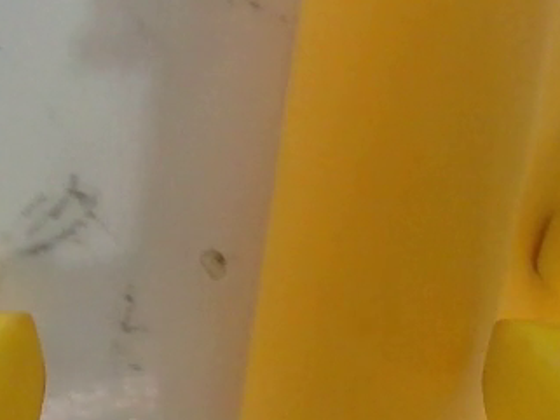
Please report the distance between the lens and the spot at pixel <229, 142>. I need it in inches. ~4.2 in
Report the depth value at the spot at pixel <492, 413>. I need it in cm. ~9.6 cm
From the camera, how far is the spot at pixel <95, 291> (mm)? ~103 mm
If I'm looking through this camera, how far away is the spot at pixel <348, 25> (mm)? ~99 mm
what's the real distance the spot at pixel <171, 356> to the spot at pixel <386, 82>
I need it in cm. ~5.5 cm
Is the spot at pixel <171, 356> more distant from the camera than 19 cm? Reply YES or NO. NO
